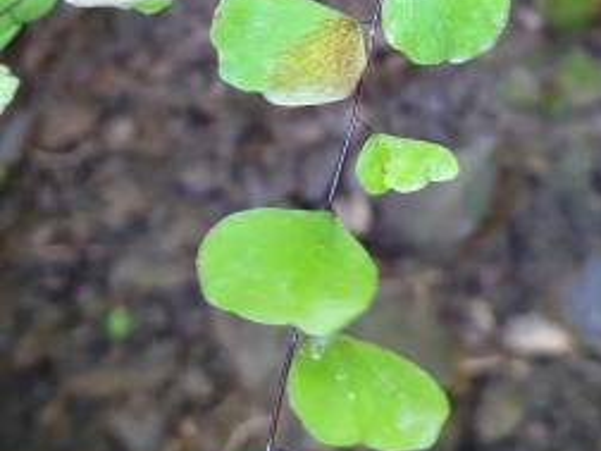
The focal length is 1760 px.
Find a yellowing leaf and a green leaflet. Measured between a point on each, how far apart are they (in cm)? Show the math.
Yellowing leaf: pixel (287, 46), depth ~ 18.3 cm
Green leaflet: pixel (287, 270), depth ~ 17.5 cm
Gap across the image ~ 2.2 cm
Depth gap = 18.3 - 17.5 = 0.8 cm
Total distance = sqrt(gap across the image**2 + depth gap**2) = sqrt(2.2**2 + 0.8**2) = 2.3 cm
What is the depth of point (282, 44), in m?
0.18
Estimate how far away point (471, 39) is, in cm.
18.3
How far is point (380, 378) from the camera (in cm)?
18.2
